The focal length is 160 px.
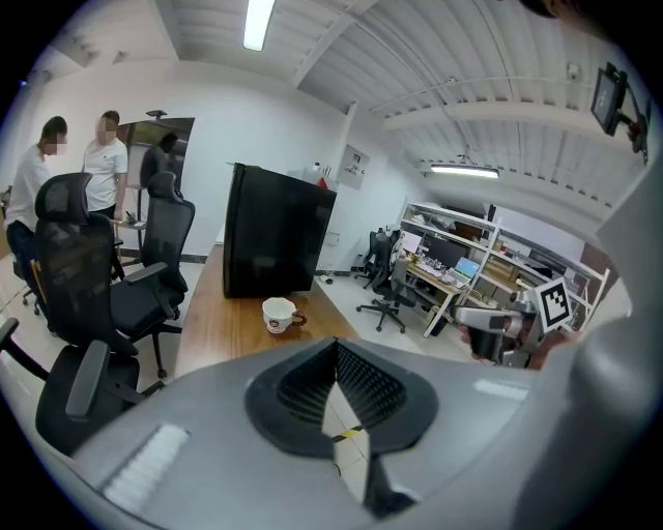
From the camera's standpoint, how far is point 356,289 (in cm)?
257.0

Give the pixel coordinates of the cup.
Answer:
(278, 316)

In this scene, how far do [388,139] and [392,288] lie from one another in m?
2.593

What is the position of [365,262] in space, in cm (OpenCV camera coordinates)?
(61.4, -1.4, 304.4)

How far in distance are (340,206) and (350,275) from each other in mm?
1344

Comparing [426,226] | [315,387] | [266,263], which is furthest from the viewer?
[426,226]

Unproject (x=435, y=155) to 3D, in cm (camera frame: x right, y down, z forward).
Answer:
(210.7, -223.4, 253.2)

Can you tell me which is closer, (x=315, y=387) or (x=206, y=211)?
(x=315, y=387)

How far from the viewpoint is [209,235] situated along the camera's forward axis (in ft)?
5.736

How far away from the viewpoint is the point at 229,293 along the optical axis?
1.737 ft

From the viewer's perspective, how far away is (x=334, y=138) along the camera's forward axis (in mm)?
2014

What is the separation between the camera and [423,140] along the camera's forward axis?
2.205 metres

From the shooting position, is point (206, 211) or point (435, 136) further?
point (435, 136)

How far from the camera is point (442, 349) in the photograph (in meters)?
1.640

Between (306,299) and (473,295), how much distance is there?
283.6 cm

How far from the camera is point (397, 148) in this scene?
2.536 meters

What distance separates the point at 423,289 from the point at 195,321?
345.8 centimetres

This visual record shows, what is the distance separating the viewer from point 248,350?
37.6 cm
